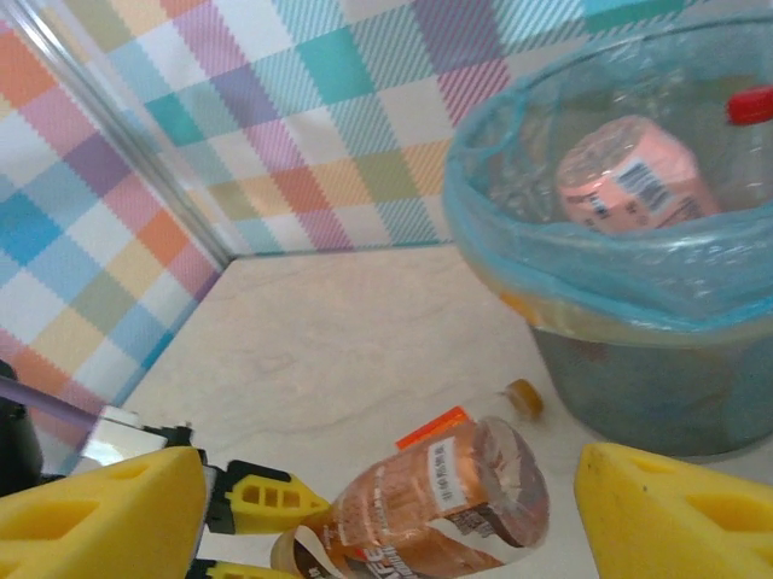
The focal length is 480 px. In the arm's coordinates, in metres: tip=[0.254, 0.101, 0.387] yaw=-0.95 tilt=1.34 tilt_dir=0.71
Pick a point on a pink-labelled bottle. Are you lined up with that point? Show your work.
Pink-labelled bottle: pixel (628, 175)
Spot straight below the gripper: below the image
Error right in the image: about 0.110 m
Error up in the image: about 0.185 m
Image right, in the arm's axes = (cos(yaw), sin(yaw)) = (cos(-0.95), sin(-0.95)) = (0.582, -0.813)
Image up, in the arm's axes = (-sin(yaw), cos(yaw)) = (0.813, 0.582)
Move = error right * image right + error up * image up = 0.110 * (0.582, -0.813) + 0.185 * (0.813, 0.582) = (0.214, 0.018) m
Target = tip + move = (0.254, 0.101) + (0.214, 0.018) = (0.468, 0.119) m
Length of the move = sqrt(0.214^2 + 0.018^2) = 0.215 m
Lined up (within 0.02 m)? 0.215 >= 0.02, so no
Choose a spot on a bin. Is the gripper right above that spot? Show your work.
Bin: pixel (628, 278)
Spot straight below the gripper: below the image
Error right in the image: about 0.091 m
Error up in the image: about 0.139 m
Image right, in the arm's axes = (cos(yaw), sin(yaw)) = (cos(-0.95), sin(-0.95)) = (0.582, -0.813)
Image up, in the arm's axes = (-sin(yaw), cos(yaw)) = (0.813, 0.582)
Move = error right * image right + error up * image up = 0.091 * (0.582, -0.813) + 0.139 * (0.813, 0.582) = (0.166, 0.007) m
Target = tip + move = (0.254, 0.101) + (0.166, 0.007) = (0.420, 0.108) m
Length of the move = sqrt(0.166^2 + 0.007^2) = 0.166 m
Lined up (within 0.02 m)? 0.166 >= 0.02, so no
